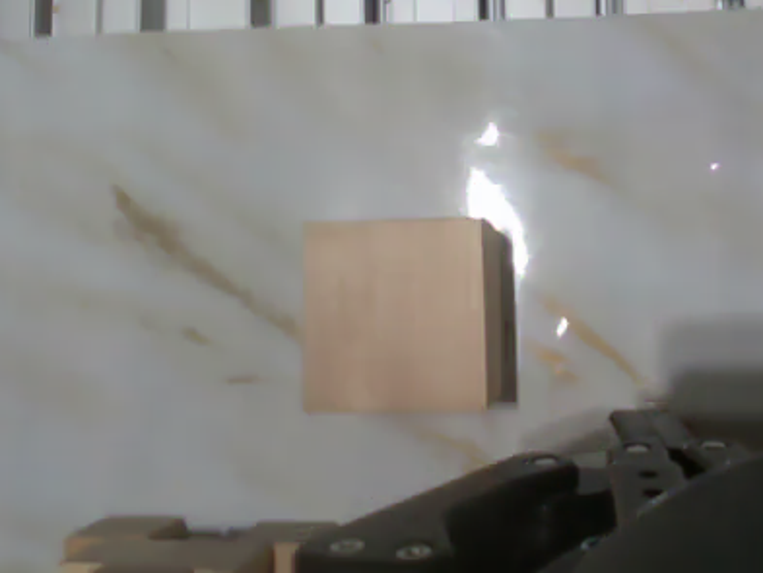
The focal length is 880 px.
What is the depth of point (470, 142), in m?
0.329
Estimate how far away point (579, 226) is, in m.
0.322
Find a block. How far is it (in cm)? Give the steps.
Location: (410, 284)
Edges: (409, 220), (409, 410)
Span in pixels = 410 - 220 = 190 px
True span ≈ 5.7 cm
Depth = focal length × true span / span in pixels = 880 × 5.7 / 190 = 26.4 cm
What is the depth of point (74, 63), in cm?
34.6
